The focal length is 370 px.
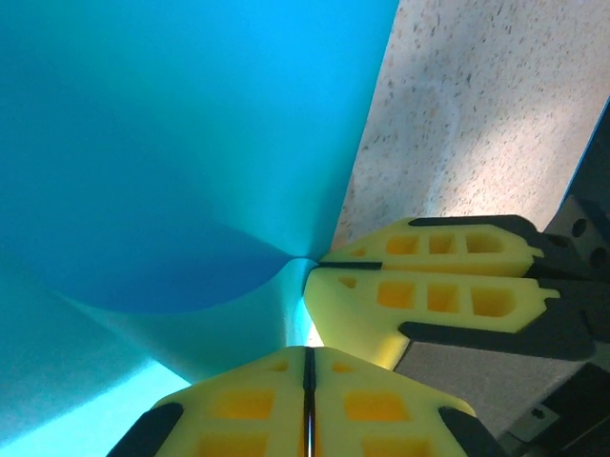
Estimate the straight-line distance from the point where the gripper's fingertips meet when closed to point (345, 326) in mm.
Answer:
15

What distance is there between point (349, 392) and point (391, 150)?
8.7 cm

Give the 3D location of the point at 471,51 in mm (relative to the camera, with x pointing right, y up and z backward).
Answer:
(65, 68, -143)

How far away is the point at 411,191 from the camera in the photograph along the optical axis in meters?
0.154

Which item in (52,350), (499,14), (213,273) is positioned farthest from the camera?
(499,14)

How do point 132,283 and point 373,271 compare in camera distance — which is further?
point 373,271

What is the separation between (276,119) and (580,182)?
1.885 feet

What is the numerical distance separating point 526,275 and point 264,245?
0.073 m

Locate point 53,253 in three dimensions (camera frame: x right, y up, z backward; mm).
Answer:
(-42, -4, -62)

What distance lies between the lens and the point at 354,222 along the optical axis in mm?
131

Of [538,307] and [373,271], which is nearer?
[538,307]

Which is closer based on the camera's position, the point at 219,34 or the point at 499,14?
the point at 219,34

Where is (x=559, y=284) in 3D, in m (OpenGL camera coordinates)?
(0.064, -0.014, -0.092)

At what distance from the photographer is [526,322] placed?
84 mm

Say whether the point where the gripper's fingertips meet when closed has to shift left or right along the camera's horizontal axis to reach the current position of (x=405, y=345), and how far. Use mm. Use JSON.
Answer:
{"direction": "right", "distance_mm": 22}

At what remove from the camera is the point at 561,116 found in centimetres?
29.3

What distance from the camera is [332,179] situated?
0.110m

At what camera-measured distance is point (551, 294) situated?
0.295 ft

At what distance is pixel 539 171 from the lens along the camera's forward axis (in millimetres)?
315

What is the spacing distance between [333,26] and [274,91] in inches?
0.87

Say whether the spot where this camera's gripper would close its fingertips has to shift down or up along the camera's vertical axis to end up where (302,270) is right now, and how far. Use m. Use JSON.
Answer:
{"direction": "up", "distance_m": 0.021}

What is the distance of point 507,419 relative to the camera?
0.295 ft

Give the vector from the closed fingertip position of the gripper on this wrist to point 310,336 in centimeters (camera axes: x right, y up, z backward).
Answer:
(0.1, -0.6, -4.4)

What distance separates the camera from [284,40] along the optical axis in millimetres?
79

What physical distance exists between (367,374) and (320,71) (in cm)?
7.0

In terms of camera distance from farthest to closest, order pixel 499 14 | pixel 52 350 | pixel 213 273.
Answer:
pixel 499 14, pixel 213 273, pixel 52 350

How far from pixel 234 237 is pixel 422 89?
0.085 meters
